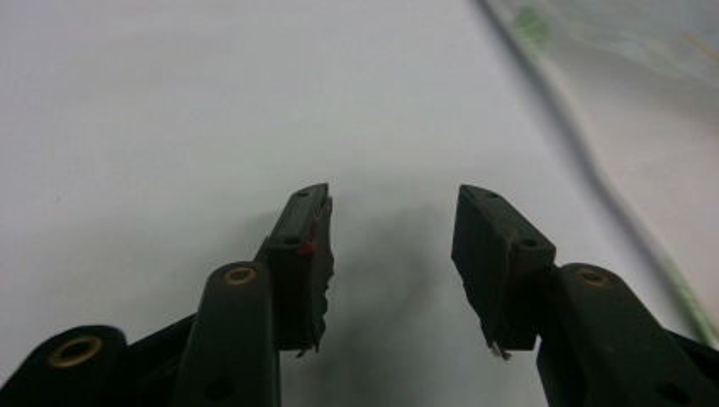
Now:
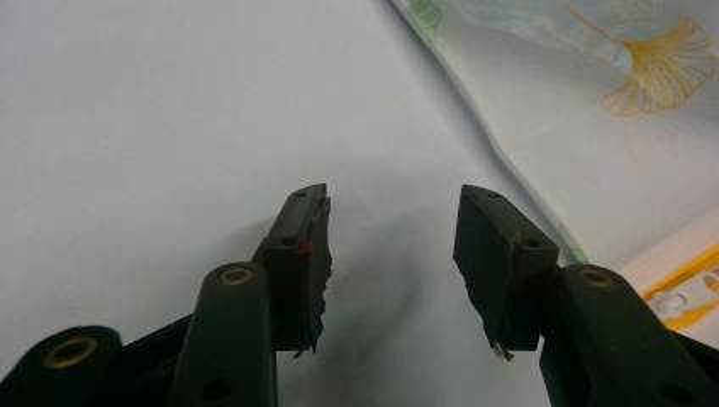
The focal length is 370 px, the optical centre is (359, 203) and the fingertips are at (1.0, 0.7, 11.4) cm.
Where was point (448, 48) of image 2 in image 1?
[553, 65]
